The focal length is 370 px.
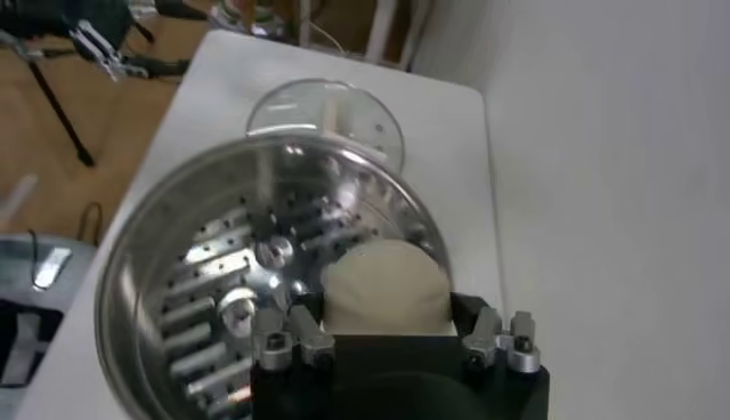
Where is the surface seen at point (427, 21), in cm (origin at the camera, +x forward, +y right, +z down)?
(173.4, 27.0, -88.8)

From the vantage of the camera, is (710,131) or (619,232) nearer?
(710,131)

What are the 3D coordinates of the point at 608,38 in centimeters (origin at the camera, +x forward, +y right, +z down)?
(45.1, 29.2, -21.1)

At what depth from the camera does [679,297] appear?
0.305 metres

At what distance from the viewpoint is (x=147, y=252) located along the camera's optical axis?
0.350m

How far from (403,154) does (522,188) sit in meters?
0.218

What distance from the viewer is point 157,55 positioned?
1677 mm

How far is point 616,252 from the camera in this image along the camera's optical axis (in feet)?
1.247

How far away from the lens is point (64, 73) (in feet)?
5.003

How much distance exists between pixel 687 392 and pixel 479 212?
16.06 inches

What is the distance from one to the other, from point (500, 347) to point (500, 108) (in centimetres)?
67.3

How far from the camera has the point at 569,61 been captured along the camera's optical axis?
0.528 meters

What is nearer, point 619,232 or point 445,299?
point 445,299

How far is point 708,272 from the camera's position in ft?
0.937

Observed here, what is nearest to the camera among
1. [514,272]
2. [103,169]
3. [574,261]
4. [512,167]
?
[574,261]

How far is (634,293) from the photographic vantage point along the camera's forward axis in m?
0.349

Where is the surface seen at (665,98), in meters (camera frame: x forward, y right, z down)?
(0.353, 0.283, -0.108)

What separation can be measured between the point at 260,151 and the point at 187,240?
0.121 metres

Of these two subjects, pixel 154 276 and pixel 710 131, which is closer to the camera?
pixel 710 131

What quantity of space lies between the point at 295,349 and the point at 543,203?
0.478 meters

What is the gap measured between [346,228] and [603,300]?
0.284 meters

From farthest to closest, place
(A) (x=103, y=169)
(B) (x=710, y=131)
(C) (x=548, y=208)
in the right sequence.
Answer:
(A) (x=103, y=169), (C) (x=548, y=208), (B) (x=710, y=131)

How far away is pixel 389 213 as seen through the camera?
42.2 centimetres
